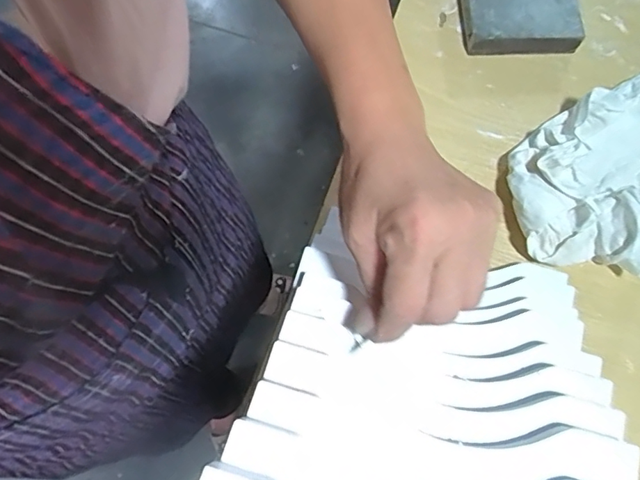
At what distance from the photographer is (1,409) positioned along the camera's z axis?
0.28 metres

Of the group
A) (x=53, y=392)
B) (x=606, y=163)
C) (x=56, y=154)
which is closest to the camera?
(x=56, y=154)

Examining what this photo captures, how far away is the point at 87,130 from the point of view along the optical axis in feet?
0.58

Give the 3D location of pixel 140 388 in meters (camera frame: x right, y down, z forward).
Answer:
(-0.137, 0.114, 0.388)

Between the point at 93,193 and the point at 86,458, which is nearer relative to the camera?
the point at 93,193

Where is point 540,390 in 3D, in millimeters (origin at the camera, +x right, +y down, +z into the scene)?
(126, 86, 273)

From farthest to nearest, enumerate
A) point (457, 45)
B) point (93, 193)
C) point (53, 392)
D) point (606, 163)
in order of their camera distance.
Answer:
1. point (457, 45)
2. point (606, 163)
3. point (53, 392)
4. point (93, 193)

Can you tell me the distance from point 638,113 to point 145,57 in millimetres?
397

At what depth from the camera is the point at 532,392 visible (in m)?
0.27

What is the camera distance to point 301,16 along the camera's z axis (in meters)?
0.30

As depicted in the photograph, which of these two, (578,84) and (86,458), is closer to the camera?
(578,84)

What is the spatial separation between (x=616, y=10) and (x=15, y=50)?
0.51 metres

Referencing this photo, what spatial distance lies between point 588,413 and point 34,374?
0.988 feet

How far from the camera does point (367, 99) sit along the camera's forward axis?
267 mm

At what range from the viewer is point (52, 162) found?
17.5 centimetres

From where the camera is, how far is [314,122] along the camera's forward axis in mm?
1416

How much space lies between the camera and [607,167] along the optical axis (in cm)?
40.8

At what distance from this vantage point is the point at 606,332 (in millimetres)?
372

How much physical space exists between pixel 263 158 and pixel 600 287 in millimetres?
1177

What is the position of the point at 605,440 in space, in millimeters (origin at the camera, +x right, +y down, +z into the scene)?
(147, 103, 244)

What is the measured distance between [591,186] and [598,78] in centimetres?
11.4

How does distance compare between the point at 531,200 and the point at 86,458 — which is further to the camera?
the point at 86,458

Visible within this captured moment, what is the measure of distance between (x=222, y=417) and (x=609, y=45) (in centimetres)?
103.8
